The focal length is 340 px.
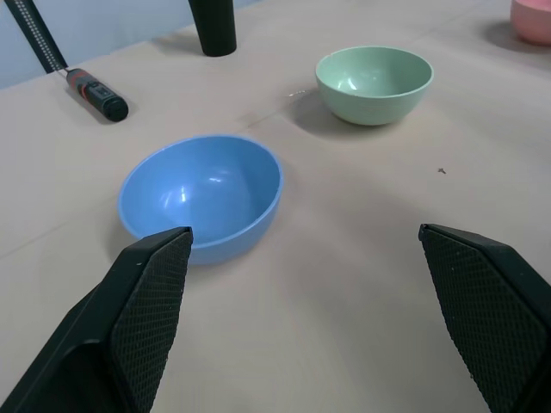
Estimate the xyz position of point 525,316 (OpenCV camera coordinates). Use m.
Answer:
(0.046, 0.019, 0.061)

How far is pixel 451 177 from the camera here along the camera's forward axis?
1.094 ft

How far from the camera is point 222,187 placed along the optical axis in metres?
0.329

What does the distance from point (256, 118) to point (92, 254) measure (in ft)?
0.801

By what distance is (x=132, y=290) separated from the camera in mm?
64

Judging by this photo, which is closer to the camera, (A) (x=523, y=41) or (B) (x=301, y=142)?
(B) (x=301, y=142)

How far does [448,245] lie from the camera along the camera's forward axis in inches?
3.39

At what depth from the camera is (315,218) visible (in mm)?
306

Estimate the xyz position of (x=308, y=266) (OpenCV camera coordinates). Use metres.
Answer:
(0.027, 0.046, 0.273)

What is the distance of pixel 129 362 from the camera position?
6.1 centimetres

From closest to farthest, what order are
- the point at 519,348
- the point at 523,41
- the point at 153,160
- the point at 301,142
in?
the point at 519,348, the point at 153,160, the point at 301,142, the point at 523,41

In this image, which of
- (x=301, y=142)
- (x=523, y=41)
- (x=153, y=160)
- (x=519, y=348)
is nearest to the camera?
(x=519, y=348)

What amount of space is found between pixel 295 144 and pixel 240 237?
0.173m

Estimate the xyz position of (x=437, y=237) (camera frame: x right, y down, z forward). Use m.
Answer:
(0.045, 0.008, 0.093)

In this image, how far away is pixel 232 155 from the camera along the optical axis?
32.3 centimetres

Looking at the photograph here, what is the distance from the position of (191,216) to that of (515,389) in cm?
27.7

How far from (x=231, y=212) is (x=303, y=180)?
81 millimetres

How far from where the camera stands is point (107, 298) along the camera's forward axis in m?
0.062

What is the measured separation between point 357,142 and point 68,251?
311 mm

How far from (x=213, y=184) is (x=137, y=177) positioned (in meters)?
0.071

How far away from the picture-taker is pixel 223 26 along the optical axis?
56.1cm

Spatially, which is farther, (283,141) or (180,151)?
(283,141)

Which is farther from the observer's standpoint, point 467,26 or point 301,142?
point 467,26
